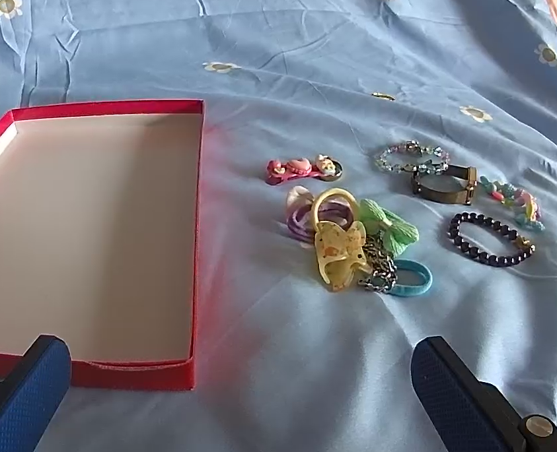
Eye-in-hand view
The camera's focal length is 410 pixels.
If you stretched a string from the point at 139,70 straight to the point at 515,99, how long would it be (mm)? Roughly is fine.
575mm
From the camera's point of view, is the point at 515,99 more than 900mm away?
No
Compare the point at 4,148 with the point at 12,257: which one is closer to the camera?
The point at 12,257
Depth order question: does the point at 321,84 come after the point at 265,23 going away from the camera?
No
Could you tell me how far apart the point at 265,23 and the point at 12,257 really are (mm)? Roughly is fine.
475mm
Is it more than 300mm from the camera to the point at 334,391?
No
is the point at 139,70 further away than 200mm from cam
Yes
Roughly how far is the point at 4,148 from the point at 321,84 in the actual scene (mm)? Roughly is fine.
354mm
